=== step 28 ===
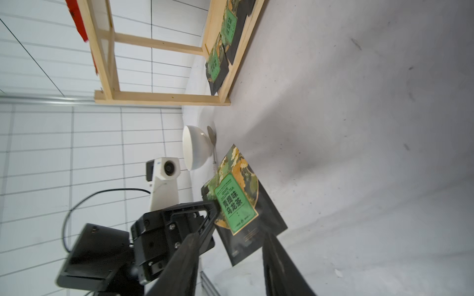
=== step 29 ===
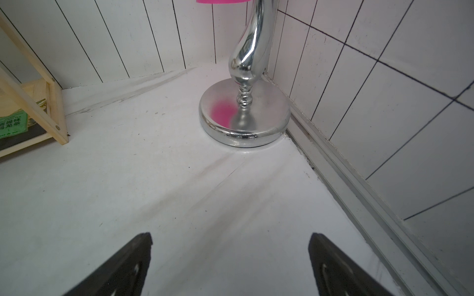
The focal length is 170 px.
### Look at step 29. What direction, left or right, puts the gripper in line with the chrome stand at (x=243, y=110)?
Right

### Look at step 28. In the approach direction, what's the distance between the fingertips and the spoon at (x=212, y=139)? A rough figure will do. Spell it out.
Thirty-five centimetres

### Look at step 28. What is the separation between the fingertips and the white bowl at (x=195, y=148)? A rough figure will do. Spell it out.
Thirty-four centimetres

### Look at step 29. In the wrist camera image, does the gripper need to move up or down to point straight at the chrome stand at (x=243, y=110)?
Up

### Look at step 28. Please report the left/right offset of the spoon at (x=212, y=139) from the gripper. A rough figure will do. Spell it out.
Five centimetres to the left

